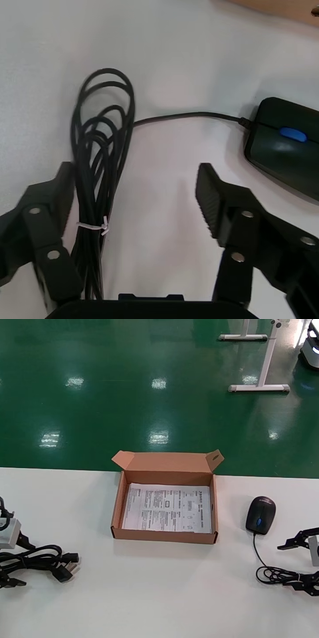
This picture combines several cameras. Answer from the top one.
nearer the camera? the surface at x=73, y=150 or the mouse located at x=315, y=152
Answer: The surface at x=73, y=150.
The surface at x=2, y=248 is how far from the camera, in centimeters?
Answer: 9.0 cm.
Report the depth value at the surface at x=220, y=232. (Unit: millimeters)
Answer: 134 mm.
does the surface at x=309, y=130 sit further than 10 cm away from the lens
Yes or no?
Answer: Yes.
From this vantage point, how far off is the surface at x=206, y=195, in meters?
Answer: 0.151 m.
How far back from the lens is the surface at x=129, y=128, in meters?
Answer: 0.187 m.
